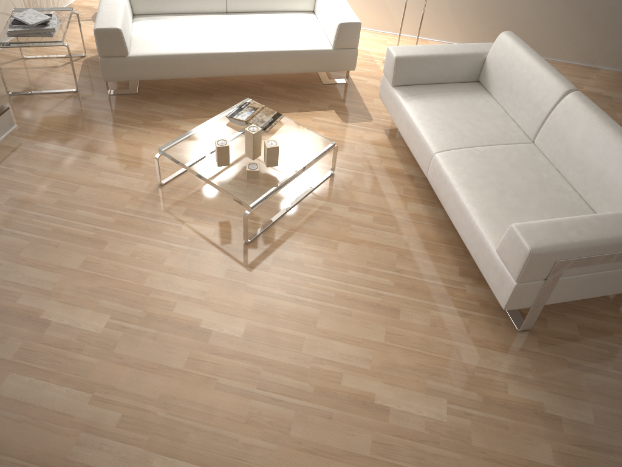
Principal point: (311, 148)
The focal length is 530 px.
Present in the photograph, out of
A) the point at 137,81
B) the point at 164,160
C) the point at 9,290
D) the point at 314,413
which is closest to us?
the point at 314,413

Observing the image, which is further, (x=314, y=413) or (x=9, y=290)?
(x=9, y=290)

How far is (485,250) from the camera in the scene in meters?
2.44

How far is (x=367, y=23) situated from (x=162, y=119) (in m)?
2.24

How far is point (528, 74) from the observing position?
3088mm

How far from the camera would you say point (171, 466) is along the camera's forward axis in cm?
192

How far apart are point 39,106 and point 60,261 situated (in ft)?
4.76

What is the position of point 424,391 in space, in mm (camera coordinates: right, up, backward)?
(472, -1013, -2214)

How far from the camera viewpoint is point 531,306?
236 cm

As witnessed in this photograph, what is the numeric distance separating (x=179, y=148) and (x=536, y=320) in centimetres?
203

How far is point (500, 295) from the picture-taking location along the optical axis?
235 cm

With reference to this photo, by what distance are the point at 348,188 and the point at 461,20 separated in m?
2.34

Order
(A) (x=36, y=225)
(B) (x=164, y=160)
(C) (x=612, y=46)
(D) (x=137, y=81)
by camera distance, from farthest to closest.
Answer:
(C) (x=612, y=46)
(D) (x=137, y=81)
(B) (x=164, y=160)
(A) (x=36, y=225)

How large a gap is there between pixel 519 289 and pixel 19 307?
2199 millimetres

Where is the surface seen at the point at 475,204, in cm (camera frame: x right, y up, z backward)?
(80, -27, -258)

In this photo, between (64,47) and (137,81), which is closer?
(137,81)

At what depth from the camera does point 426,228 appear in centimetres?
297

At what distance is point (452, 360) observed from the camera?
234cm

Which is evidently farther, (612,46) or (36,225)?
(612,46)

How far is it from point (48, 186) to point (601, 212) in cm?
291

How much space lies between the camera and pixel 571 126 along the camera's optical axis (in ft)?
9.01

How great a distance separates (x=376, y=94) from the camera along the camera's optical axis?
4058 millimetres

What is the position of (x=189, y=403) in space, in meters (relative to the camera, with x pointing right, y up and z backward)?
(-0.48, -1.01, -2.11)
